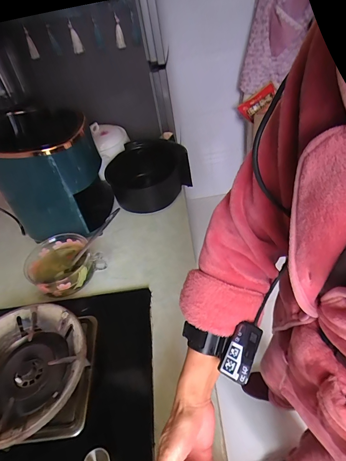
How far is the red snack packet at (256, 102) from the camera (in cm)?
152.8
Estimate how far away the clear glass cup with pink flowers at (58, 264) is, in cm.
69.2
